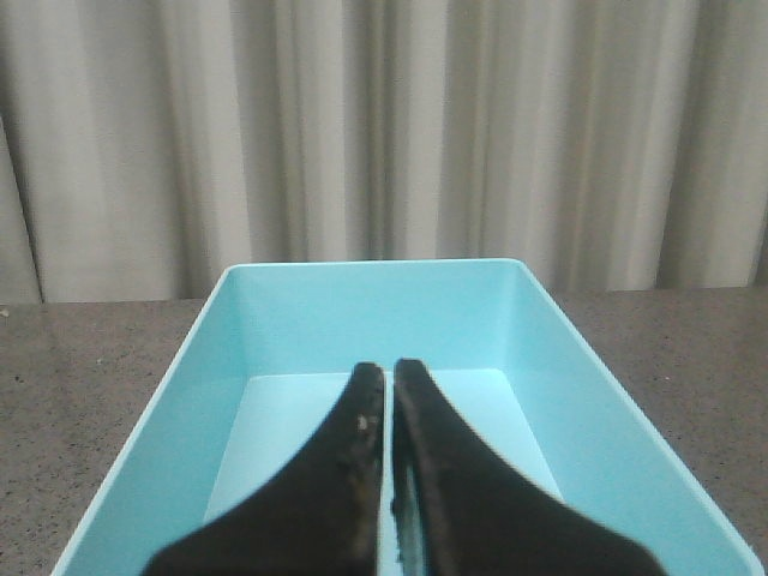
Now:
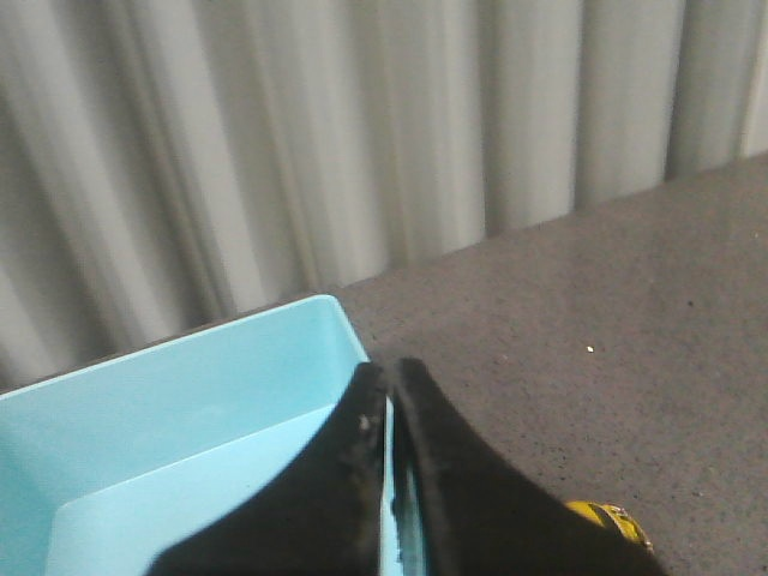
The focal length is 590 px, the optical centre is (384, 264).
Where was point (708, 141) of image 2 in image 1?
out of view
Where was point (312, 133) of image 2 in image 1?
[516, 152]
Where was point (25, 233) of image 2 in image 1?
[269, 178]
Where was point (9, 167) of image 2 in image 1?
[275, 123]
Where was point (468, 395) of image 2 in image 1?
hidden
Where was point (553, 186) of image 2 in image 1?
[735, 258]
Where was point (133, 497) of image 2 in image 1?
[311, 386]
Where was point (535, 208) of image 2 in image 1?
[711, 276]
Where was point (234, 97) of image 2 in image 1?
[461, 106]
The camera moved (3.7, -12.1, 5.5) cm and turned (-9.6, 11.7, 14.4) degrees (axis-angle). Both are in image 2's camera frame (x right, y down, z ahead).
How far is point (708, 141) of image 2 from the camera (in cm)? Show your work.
Match in image 1: out of view, so can't triangulate
Depth ~ 75.3 cm
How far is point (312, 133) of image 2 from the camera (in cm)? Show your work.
Match in image 1: (516, 152)
Lens distortion: small
Without the rotation = (516, 152) rotated by (9.6, -11.7, -14.4) degrees = (352, 34)
Shift in y = 34 - 133 = -99 px
Pixels from centre = 34 - 264 = -230 px
Depth = (focal length * move down - pixels from centre * move ahead) / shift = (590 * (-12.1) - (-230) * 5.5) / (-99) = (-7139 - (-1265)) / (-99) = -5874 / (-99) = 59.3 cm
